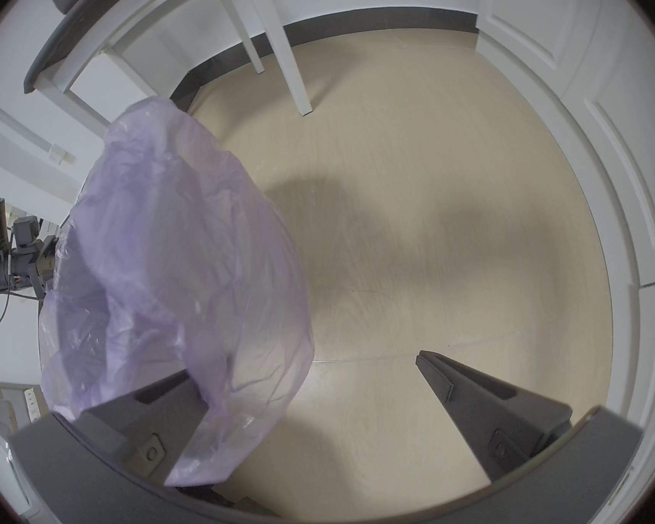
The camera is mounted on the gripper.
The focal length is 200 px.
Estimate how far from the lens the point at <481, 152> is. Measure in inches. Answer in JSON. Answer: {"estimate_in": 11}
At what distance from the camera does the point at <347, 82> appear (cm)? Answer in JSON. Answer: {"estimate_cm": 38}
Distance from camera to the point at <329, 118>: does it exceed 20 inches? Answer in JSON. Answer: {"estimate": false}
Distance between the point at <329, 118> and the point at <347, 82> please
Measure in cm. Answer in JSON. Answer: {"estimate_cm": 15}
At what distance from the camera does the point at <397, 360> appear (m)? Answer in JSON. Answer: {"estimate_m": 0.24}
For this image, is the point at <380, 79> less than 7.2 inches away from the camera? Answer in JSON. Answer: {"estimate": false}
